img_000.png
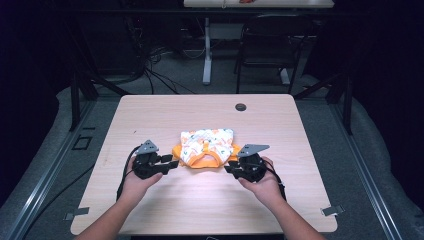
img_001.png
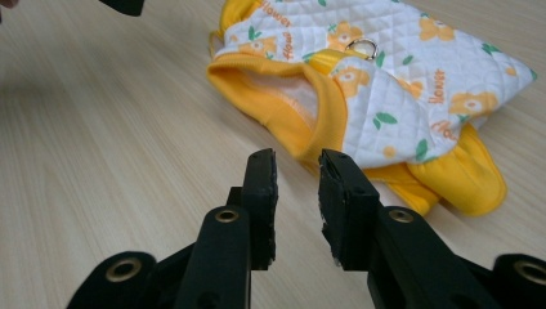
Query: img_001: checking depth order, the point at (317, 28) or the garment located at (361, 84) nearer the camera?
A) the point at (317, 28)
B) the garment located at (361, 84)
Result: B
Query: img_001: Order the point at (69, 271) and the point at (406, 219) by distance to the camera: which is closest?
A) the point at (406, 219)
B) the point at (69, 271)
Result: A
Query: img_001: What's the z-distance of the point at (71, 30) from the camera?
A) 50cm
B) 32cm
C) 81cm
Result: B
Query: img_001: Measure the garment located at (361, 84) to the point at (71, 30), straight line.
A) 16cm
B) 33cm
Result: B
